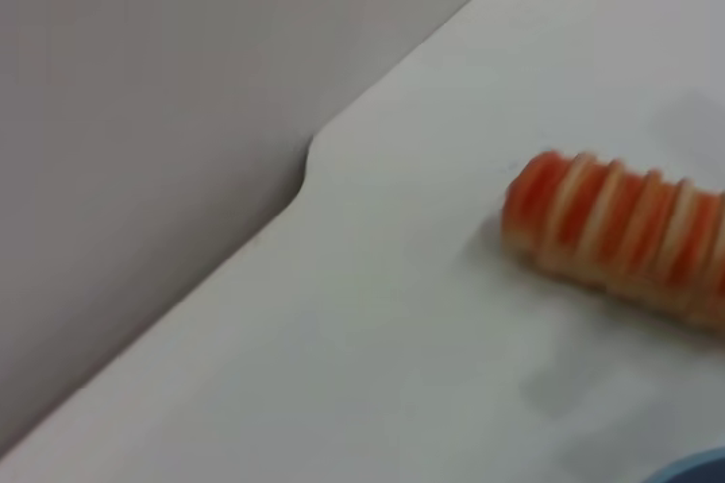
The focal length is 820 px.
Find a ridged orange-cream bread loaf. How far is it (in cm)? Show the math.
Location: (646, 242)
Edges: (626, 299), (661, 175)
Apparent size = sqrt((661 - 626)^2 + (299 - 175)^2) = 129 px
Actual size ≈ 5.6 cm
Distance = focal length * actual size / apparent size = 820 * 5.6 / 129 = 35.6 cm
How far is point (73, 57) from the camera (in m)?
0.288
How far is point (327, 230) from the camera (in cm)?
39.5
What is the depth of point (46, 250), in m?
0.321
